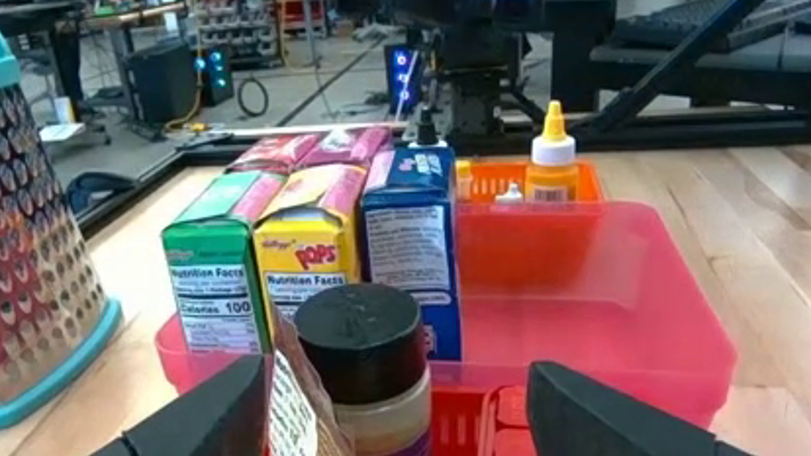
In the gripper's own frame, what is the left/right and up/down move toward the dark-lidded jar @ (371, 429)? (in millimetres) Go 1 mm left and 51 mm down.
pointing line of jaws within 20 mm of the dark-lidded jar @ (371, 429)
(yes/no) no
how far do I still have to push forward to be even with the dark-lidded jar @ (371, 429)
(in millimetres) The dark-lidded jar @ (371, 429): 63 mm.
